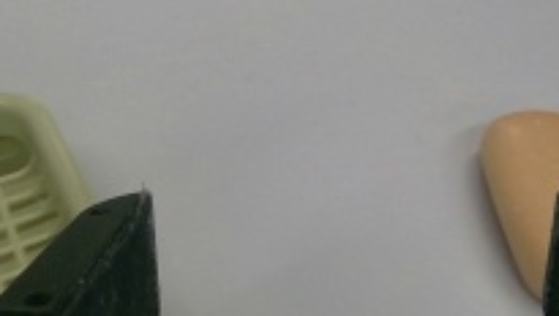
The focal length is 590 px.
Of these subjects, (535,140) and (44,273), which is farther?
(535,140)

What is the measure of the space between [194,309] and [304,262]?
0.042 m

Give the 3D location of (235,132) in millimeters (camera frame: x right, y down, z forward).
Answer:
(-18, -11, 251)

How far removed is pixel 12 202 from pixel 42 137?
0.024m

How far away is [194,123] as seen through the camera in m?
0.252

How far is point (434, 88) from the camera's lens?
282mm

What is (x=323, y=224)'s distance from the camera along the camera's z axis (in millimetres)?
223

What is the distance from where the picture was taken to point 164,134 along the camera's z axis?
0.808 ft

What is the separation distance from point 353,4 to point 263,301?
0.185m

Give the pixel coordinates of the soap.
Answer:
(557, 189)

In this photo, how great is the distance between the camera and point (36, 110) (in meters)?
0.206

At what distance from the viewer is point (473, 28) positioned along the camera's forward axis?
31.8 centimetres

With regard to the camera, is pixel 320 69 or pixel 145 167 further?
pixel 320 69

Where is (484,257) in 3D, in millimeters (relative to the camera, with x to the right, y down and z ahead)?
(77, 38, 219)

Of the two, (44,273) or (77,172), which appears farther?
(77,172)

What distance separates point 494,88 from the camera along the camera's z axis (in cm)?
28.6

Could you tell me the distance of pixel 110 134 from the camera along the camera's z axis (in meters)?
0.244

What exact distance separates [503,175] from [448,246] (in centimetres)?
3.4
